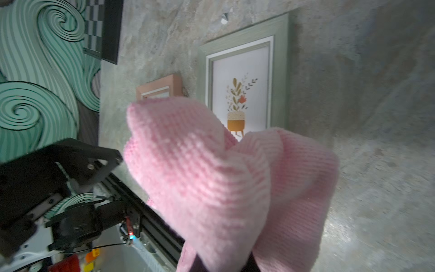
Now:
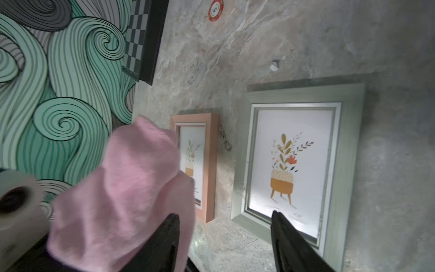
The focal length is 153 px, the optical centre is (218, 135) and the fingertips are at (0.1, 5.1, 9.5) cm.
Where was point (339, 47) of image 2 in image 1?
out of view
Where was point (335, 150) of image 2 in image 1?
[271, 78]
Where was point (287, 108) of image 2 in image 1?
[235, 52]
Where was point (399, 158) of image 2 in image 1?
[318, 75]
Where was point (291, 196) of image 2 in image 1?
[244, 131]
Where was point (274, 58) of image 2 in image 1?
[224, 12]
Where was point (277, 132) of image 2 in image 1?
[229, 78]
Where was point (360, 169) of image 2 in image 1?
[293, 93]
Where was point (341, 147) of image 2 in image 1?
[275, 75]
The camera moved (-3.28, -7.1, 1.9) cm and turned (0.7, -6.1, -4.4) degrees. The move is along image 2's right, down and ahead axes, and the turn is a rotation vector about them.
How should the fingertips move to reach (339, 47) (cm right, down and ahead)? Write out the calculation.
Match in image 1: out of view, so can't triangulate
Estimated depth ≈ 16.9 cm
Right of the camera ≈ 13.4 cm
Down from the camera ≈ -9.1 cm
Offset = (right, down, depth) − fingertips = (13.4, -9.1, 16.9) − (0.1, 5.1, 9.5) = (13.3, -14.2, 7.4) cm
Between the fingers? no
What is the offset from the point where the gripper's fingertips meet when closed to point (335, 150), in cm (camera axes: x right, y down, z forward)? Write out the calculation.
Match in image 1: (271, 78)
Lens distortion: small, but non-square pixels can throw off triangulation
Estimated depth ≈ 17.0 cm
Right of the camera = (x − centre x) × depth / focal length = (335 − 218) × 17.0 / 153 = 13.0 cm
Down from the camera = (y − centre y) × depth / focal length = (150 − 135) × 17.0 / 153 = 1.7 cm
Offset = (right, down, depth) − fingertips = (13.0, 1.7, 17.0) − (0.1, 5.1, 9.5) = (12.9, -3.4, 7.5) cm
Between the fingers? no
